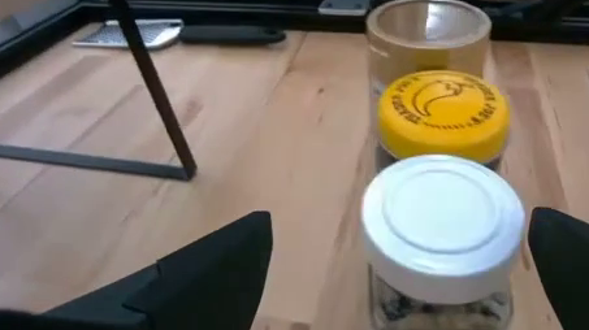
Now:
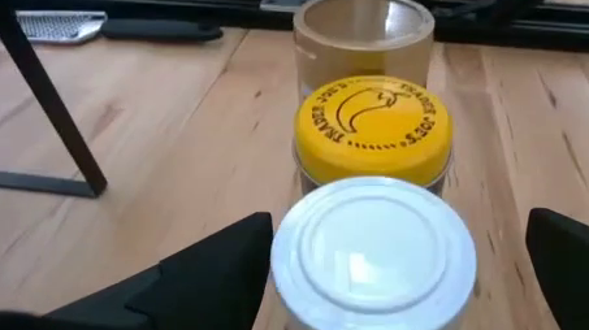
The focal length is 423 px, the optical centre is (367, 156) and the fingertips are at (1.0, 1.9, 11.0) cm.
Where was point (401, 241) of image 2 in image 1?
[464, 205]
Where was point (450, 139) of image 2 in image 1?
[508, 123]
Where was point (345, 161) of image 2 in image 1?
[422, 139]
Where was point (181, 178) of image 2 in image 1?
[258, 165]
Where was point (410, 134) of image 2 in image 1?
[475, 117]
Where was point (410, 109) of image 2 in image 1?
[473, 97]
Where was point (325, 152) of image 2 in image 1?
[406, 131]
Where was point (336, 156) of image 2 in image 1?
[414, 134]
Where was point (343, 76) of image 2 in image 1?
[413, 71]
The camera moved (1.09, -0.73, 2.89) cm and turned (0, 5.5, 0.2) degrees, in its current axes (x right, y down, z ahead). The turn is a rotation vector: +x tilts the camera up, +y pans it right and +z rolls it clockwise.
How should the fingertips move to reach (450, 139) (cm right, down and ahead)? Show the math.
In image 1: (508, 123)
Lens distortion: small
Corrected for the turn = (508, 123) rotated by (0, -5.5, -0.2) degrees = (464, 123)
Parallax in y = 123 - 139 = -16 px
Pixels from centre = 123 - 156 = -33 px
Depth = (focal length × move down - pixels from centre × move ahead) / parallax = (423 × (-0.73) - (-33) × 2.89) / (-16) = (-308.79 - (-95.37)) / (-16) = -213.42 / (-16) = 13.3 cm
Right of the camera = (x - centre x) × depth / focal length = (450 - 367) × 13.3 / 423 = 2.6 cm
Down from the camera = (y - centre y) × depth / focal length = (139 - 156) × 13.3 / 423 = -0.5 cm
Offset = (right, down, depth) - fingertips = (2.6, -0.5, 13.3) - (1.0, 1.9, 11.0) = (1.6, -2.4, 2.3) cm
Is that point where the fingertips would close? no
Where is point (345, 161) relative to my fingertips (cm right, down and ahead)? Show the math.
In image 1: (422, 139)
Lens distortion: small
Corrected for the turn = (422, 139) rotated by (0, -5.5, -0.2) degrees = (381, 139)
Parallax in x = 381 - 345 = 36 px
Pixels from centre = 381 - 367 = 14 px
Depth = (focal length × move right - pixels from centre × move ahead) / parallax = (423 × 1.09 - 14 × 2.89) / 36 = (461.07 - 40.46) / 36 = 420.61 / 36 = 11.7 cm
Right of the camera = (x - centre x) × depth / focal length = (345 - 367) × 11.7 / 423 = -0.6 cm
Down from the camera = (y - centre y) × depth / focal length = (161 - 156) × 11.7 / 423 = 0.1 cm
Offset = (right, down, depth) - fingertips = (-0.6, 0.1, 11.7) - (1.0, 1.9, 11.0) = (-1.6, -1.8, 0.7) cm
Is that point where the fingertips would close? maybe
